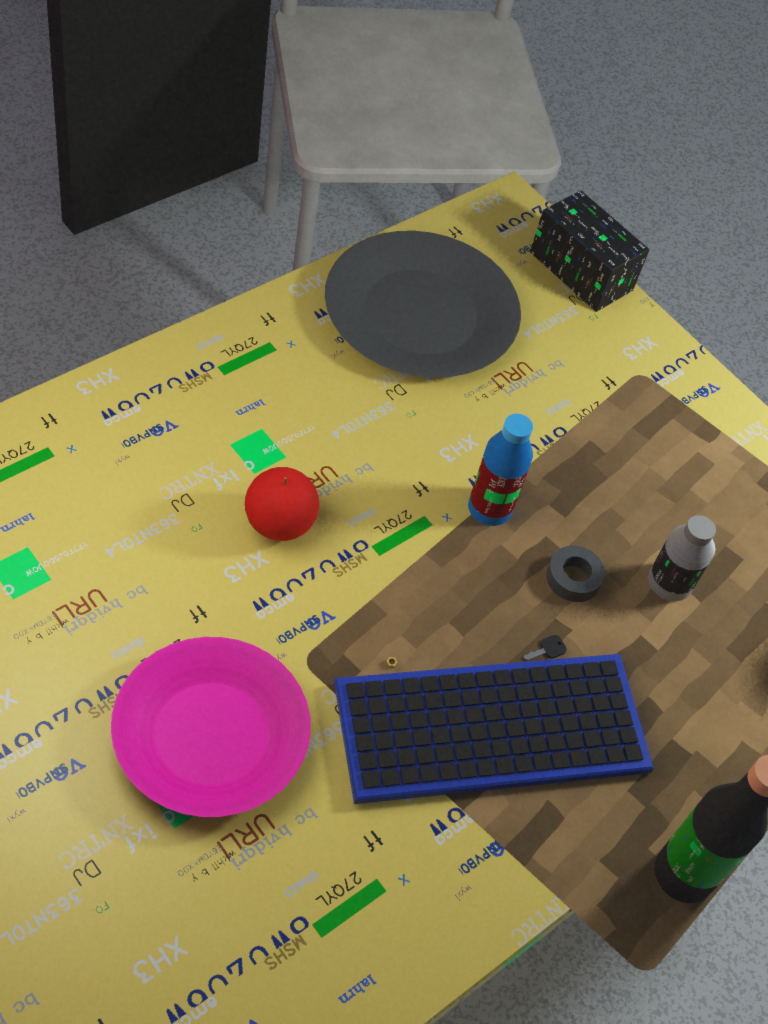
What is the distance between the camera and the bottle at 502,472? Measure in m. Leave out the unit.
1.45

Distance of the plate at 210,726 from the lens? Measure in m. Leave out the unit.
1.35

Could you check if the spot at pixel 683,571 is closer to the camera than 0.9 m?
no

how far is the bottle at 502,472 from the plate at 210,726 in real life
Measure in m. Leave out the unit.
0.40

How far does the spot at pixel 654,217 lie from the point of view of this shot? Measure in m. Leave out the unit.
2.90

